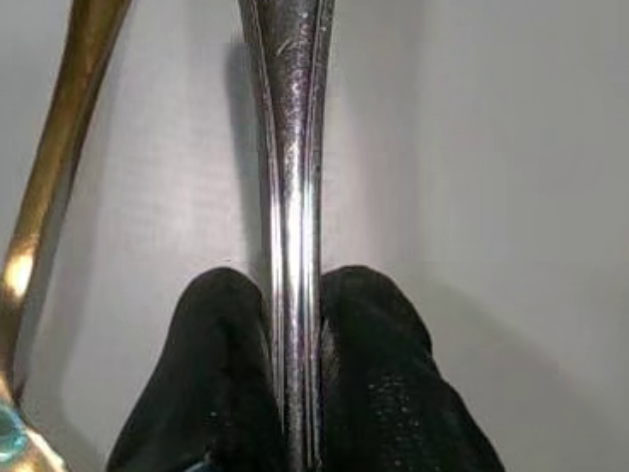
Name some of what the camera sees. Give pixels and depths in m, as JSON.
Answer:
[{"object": "silver fork", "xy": [286, 81], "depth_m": 0.104}]

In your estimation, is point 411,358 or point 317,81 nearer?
point 411,358

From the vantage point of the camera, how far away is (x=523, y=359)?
4.54 inches

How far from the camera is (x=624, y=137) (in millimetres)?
137

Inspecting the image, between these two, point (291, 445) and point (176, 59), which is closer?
point (291, 445)

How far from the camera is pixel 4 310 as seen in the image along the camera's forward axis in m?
0.109

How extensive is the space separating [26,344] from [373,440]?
0.066 m

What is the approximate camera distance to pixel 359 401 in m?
0.072

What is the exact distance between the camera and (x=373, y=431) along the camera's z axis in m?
0.068

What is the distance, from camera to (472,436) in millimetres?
69

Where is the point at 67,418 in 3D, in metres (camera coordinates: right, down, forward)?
(-0.038, 0.028, 0.103)

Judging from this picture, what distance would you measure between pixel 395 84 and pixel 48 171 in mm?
67

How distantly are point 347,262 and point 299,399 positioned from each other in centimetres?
3.7

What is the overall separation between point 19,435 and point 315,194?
0.188ft

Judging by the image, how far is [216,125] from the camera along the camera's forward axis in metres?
0.128

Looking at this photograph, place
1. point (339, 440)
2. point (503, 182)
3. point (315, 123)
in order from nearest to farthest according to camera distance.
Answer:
point (339, 440) < point (315, 123) < point (503, 182)

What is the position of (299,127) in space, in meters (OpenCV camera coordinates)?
(-0.002, -0.016, 0.103)

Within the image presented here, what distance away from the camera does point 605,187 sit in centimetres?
13.2
